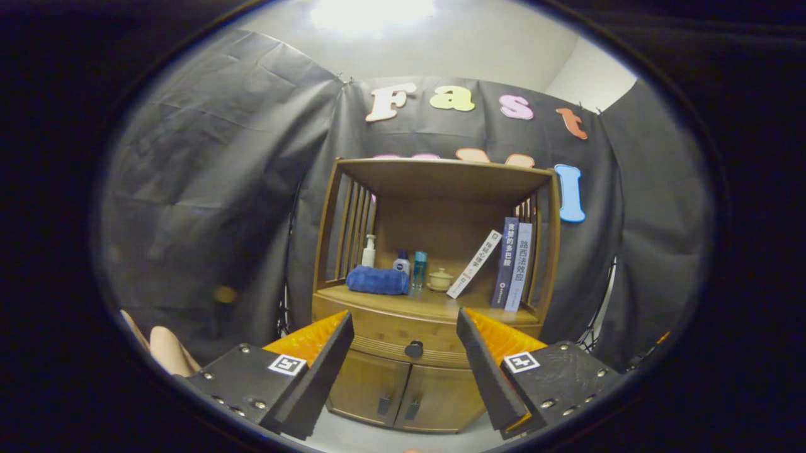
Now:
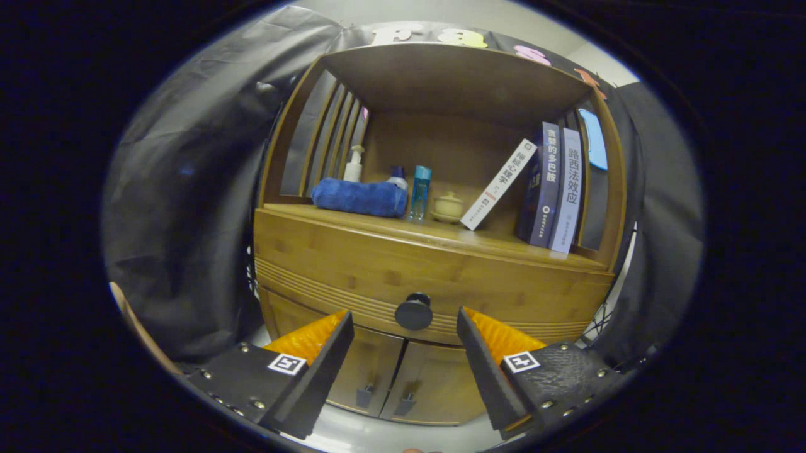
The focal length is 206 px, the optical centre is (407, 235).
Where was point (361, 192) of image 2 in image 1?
[380, 281]
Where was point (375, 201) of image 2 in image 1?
[389, 286]
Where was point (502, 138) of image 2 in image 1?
[482, 214]
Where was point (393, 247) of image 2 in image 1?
[403, 320]
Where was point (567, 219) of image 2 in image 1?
[515, 291]
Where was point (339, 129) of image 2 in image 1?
[357, 221]
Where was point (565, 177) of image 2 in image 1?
[516, 263]
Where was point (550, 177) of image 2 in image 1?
[506, 263]
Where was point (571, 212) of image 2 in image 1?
[518, 286]
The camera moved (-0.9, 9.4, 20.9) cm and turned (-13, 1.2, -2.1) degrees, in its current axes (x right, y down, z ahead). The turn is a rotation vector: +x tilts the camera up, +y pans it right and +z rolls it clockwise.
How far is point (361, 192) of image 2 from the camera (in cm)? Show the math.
Match in image 1: (380, 281)
Lens distortion: too large to triangulate
Depth by eye ≈ 33.7 cm
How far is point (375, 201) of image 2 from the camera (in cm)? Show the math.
Match in image 1: (389, 286)
Lens distortion: too large to triangulate
Depth by eye ≈ 34.5 cm
